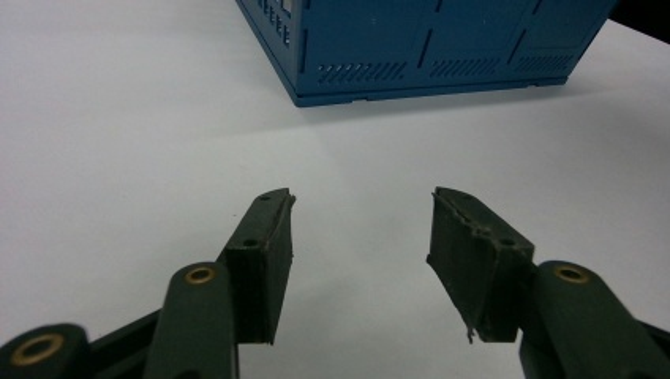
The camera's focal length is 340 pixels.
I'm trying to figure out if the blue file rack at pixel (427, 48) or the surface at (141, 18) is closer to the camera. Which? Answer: the blue file rack at pixel (427, 48)
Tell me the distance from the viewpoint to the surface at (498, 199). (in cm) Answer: approx. 18.2cm
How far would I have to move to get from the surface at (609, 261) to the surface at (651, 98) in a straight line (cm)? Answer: approx. 24.8cm
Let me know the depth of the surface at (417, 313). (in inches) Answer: approx. 5.1in
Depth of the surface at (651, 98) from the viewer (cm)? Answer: approx. 31.3cm
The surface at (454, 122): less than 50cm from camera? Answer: yes
